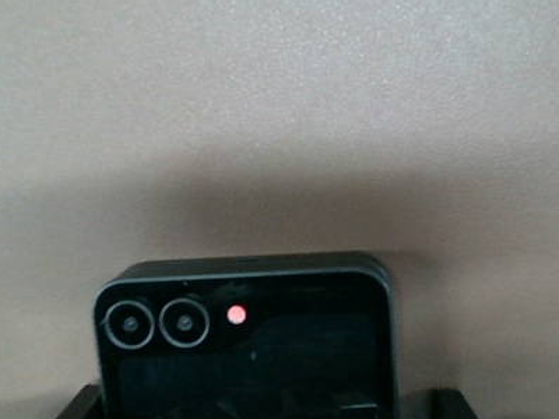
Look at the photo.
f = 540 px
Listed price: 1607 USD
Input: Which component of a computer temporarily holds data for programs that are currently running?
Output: Random-access memory (RAM)
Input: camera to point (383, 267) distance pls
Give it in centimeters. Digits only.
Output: 13.2
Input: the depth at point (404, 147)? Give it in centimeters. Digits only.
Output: 12.7
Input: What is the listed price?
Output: The listed price is 1607 USD.
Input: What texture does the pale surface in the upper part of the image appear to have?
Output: Fine and slightly grainy
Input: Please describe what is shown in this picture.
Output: A dark, glossy device resembling a folded phone, with two ringed lenses and a glowing pinkish-red light, appears before a plain beige surface.
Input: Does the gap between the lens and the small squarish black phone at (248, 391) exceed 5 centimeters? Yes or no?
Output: Yes
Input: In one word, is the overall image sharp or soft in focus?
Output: Soft
